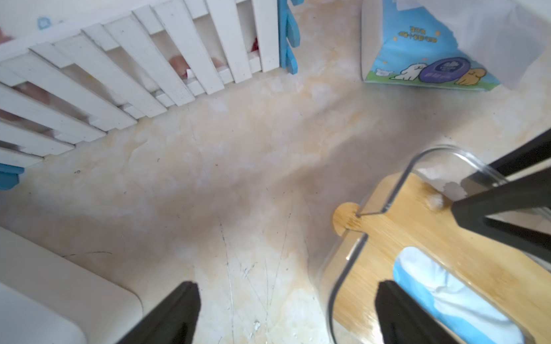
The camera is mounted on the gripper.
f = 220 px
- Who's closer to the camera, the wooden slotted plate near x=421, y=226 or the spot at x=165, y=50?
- The wooden slotted plate near x=421, y=226.
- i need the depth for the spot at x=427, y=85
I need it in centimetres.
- About 22.6 cm.
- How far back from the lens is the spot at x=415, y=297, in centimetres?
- About 14.2 cm.
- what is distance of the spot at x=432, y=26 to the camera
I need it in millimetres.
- About 178 mm.
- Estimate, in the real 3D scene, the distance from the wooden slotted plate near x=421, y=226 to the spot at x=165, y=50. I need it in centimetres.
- About 21.7 cm.
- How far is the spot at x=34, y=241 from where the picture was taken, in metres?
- About 0.216 m.
